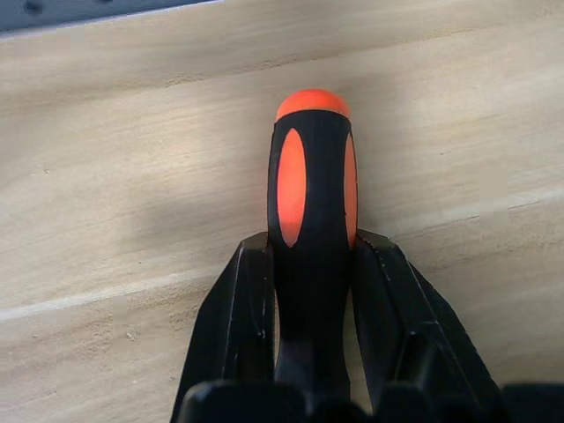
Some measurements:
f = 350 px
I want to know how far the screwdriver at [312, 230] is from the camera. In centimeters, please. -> Maybe 8.8 cm.
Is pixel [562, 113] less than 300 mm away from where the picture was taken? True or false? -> True.
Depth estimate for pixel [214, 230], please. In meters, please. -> It's 0.112 m away.
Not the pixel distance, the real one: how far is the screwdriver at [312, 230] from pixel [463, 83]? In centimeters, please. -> Somewhere around 8.8 cm.
